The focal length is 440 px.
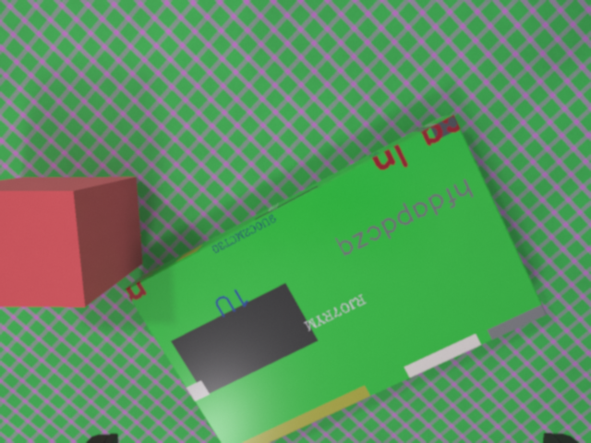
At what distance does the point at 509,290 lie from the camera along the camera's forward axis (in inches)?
8.14

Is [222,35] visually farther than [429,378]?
No

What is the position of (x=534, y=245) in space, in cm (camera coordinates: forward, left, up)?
(22.4, -12.1, -1.2)

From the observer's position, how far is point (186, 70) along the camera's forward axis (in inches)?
8.39

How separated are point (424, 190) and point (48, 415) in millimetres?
240

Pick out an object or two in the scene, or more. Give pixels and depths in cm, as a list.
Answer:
- box (340, 289): 20.9 cm
- block (66, 239): 16.8 cm

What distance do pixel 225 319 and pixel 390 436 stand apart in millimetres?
117

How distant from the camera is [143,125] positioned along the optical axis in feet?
0.717

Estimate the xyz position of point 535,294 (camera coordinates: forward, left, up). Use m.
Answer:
(0.207, -0.112, -0.034)

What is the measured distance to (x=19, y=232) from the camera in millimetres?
168

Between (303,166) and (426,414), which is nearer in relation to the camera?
(303,166)

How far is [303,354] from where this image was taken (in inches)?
8.51

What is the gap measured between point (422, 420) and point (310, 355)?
0.267 feet

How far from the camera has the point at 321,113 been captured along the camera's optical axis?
0.705 feet

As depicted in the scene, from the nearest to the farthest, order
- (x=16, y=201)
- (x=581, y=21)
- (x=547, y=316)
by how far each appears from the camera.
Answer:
1. (x=16, y=201)
2. (x=581, y=21)
3. (x=547, y=316)

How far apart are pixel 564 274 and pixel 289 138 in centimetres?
15.6

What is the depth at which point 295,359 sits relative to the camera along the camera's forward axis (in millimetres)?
217

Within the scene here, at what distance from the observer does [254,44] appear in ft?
0.689
